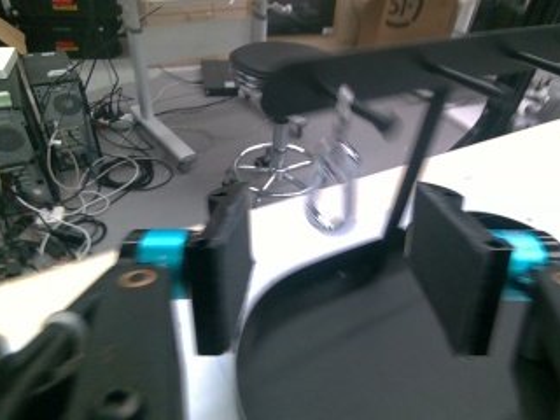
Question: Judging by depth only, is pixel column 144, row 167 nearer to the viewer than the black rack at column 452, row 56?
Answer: nope

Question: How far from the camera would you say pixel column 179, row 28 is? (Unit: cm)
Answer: Along the camera's viewing axis, pixel column 179, row 28 is 155.7 centimeters out.

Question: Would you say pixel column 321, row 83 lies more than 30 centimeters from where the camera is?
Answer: nope

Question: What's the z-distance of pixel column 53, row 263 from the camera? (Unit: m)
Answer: The z-distance from the camera to pixel column 53, row 263 is 1.129 meters.

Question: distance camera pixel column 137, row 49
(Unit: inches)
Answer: Pixel column 137, row 49 is at a depth of 58.1 inches.

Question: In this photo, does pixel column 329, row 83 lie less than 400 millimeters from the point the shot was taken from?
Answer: yep

